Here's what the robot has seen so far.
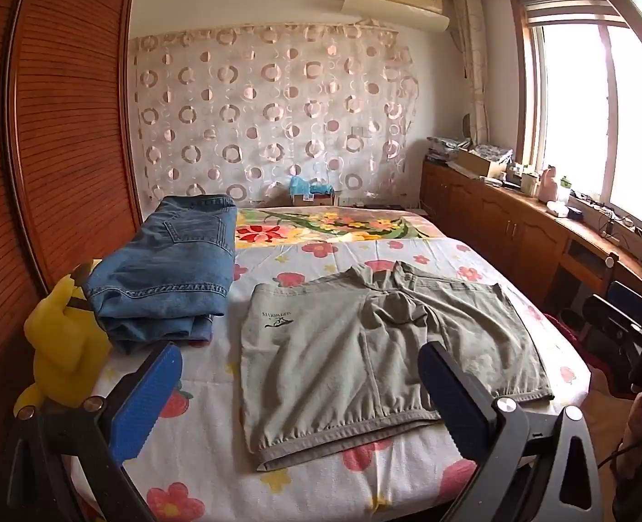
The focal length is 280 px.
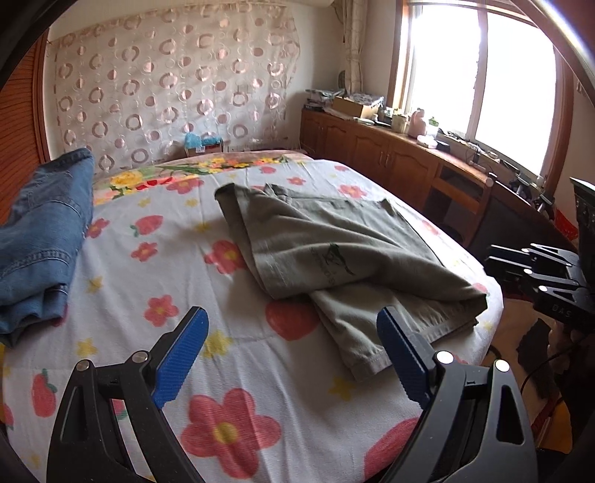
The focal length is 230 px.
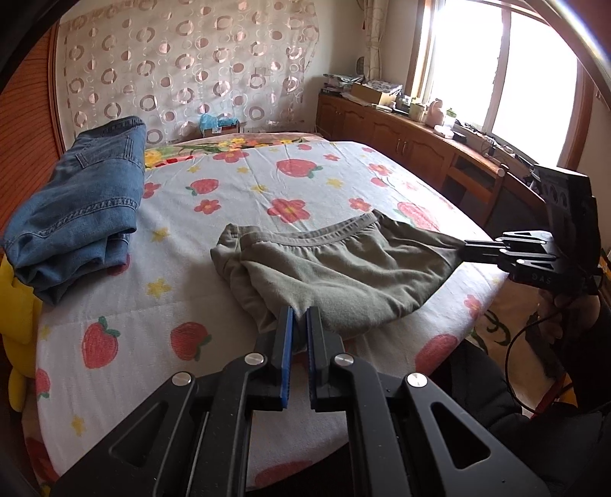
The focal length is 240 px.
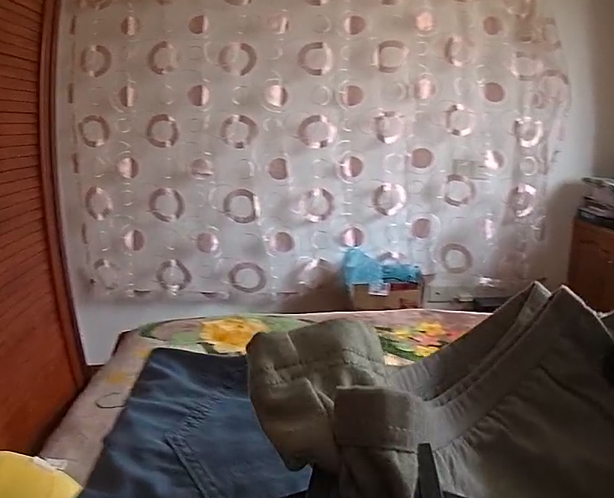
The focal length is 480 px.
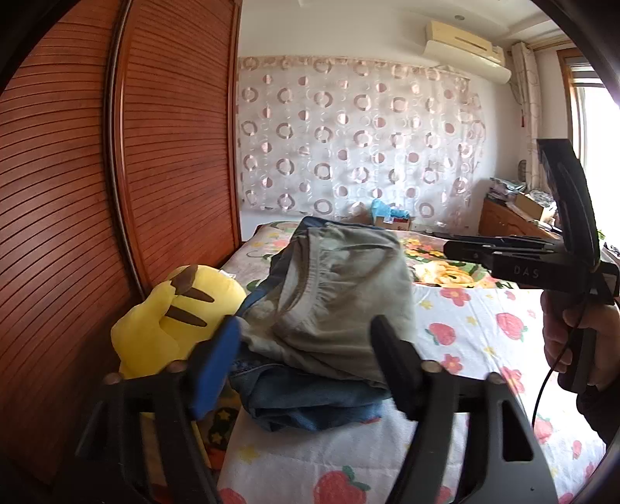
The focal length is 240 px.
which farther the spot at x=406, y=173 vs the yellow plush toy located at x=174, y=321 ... spot at x=406, y=173
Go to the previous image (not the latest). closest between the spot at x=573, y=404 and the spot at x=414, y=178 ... spot at x=573, y=404
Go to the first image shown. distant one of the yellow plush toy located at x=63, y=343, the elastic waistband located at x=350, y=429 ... yellow plush toy
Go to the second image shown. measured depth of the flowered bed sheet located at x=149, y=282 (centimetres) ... 19.4
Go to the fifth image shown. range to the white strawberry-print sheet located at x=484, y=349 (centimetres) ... 25.6
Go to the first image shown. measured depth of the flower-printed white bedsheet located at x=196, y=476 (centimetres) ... 16.7
